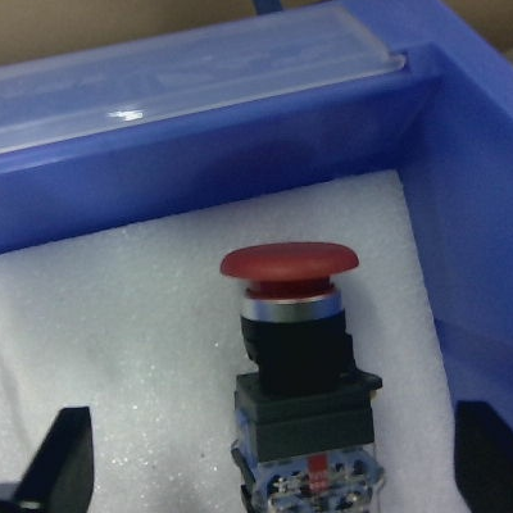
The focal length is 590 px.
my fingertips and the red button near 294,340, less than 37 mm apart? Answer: yes
